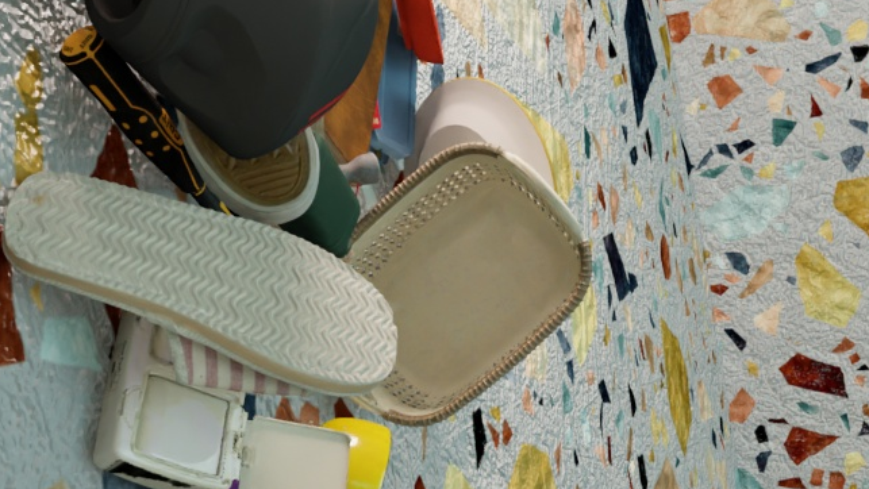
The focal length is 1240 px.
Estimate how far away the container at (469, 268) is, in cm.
110.2
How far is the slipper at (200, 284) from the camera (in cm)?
79.3
